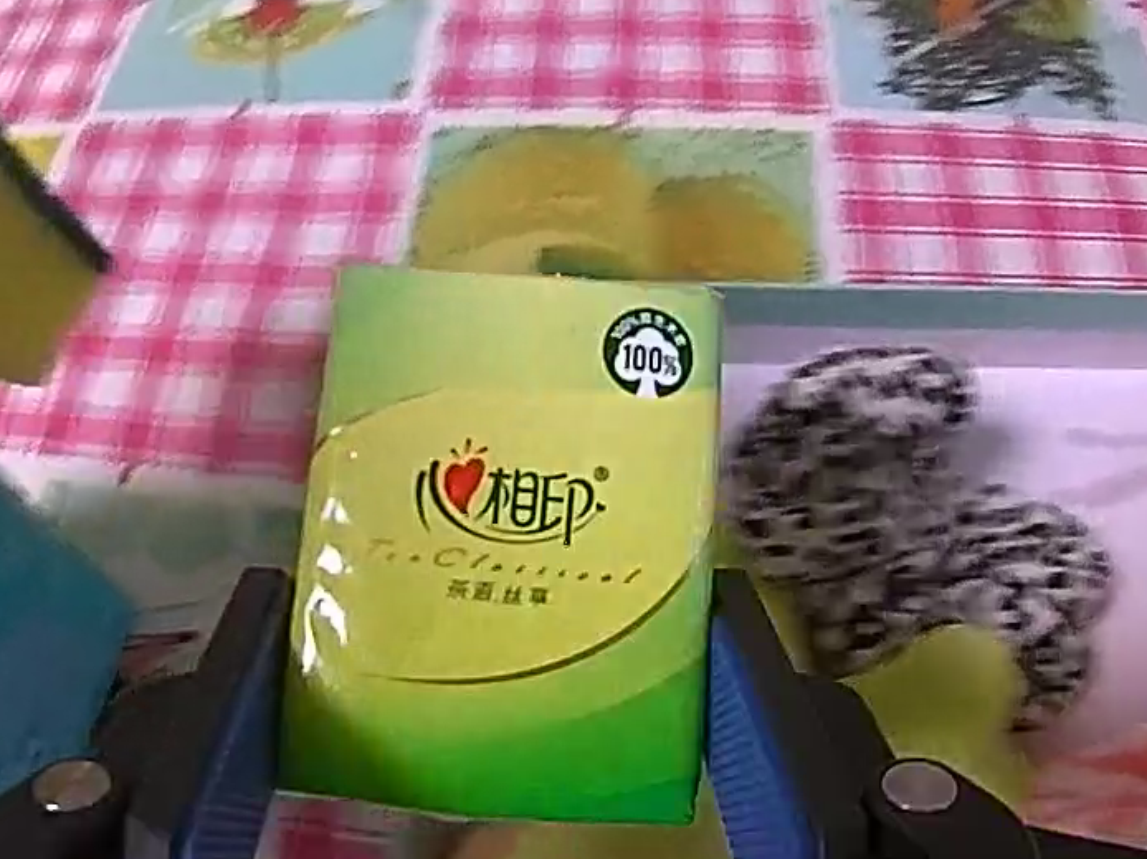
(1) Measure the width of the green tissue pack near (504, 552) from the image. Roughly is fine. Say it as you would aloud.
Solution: five centimetres
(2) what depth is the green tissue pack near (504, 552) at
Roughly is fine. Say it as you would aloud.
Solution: eleven centimetres
